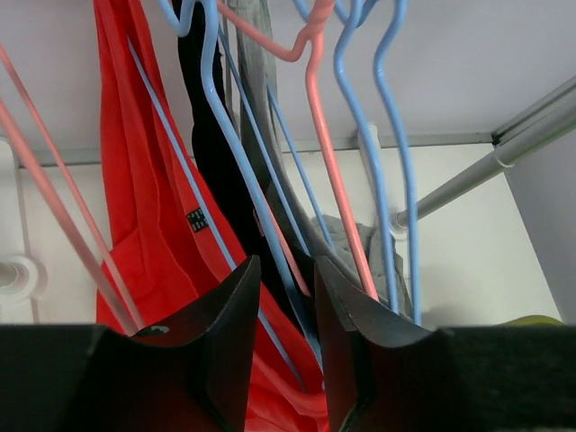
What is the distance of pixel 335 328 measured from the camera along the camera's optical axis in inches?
3.30

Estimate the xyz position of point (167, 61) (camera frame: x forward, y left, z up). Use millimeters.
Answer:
(385, 134, 176)

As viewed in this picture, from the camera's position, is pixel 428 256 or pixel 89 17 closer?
pixel 89 17

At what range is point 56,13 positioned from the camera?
0.309 m

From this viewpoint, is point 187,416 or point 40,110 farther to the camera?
point 40,110

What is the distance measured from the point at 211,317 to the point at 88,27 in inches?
14.19

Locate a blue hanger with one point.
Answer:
[236, 153]

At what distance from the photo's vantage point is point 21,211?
17.36 inches

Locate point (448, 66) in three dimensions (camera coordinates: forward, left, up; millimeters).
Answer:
(502, -228, 223)

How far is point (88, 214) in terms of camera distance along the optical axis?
465 mm

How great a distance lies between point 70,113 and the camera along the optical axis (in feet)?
1.414

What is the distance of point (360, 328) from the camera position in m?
0.074

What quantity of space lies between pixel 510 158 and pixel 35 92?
50.9 cm

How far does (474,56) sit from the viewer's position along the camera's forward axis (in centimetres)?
49.3

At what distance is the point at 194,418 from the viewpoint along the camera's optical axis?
0.062m

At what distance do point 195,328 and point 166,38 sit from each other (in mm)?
367

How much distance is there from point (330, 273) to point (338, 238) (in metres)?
0.428

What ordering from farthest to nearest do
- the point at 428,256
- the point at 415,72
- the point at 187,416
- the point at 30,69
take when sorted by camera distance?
the point at 428,256 → the point at 415,72 → the point at 30,69 → the point at 187,416
